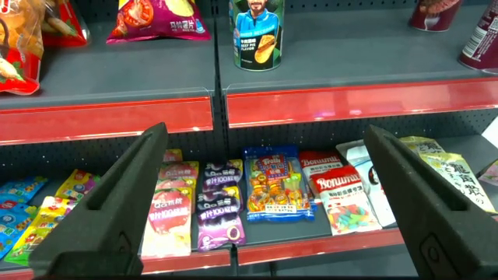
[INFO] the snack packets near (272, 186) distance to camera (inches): 26
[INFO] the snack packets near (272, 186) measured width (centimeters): 15
